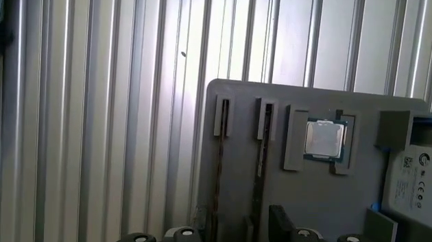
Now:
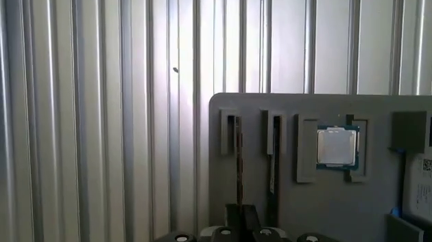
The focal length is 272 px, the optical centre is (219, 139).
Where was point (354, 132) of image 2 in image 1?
[341, 126]
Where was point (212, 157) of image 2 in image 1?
[208, 137]
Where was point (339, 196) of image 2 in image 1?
[323, 186]
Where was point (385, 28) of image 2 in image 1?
[384, 32]
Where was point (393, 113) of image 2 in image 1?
[380, 112]
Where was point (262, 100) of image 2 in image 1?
[258, 88]
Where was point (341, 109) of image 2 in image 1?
[331, 104]
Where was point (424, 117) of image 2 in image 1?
[408, 116]
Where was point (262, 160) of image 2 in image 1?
[253, 146]
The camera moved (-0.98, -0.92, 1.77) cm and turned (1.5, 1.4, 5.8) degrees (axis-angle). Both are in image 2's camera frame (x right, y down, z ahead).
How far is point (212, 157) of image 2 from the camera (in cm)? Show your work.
In image 1: (208, 137)
Lens distortion: small
Without the rotation = (208, 137) rotated by (-1.5, -1.4, -5.8) degrees = (202, 146)
Shift in y = 146 - 157 = -11 px
Pixels from centre = 146 - 139 = 7 px
Depth = (focal length * move down - pixels from centre * move ahead) / shift = (272 * (-0.92) - 7 * 1.77) / (-11) = (-250.24 - 12.39) / (-11) = -262.63 / (-11) = 23.9 cm
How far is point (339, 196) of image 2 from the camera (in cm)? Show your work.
In image 1: (323, 186)
Lens distortion: small
Without the rotation = (323, 186) rotated by (-1.5, -1.4, -5.8) degrees = (320, 182)
Shift in x = 320 - 339 = -19 px
Pixels from centre = 320 - 219 = 101 px
Depth = (focal length * move right - pixels from centre * move ahead) / shift = (272 * (-0.98) - 101 * 1.77) / (-19) = (-266.56 - 178.77) / (-19) = -445.33 / (-19) = 23.4 cm
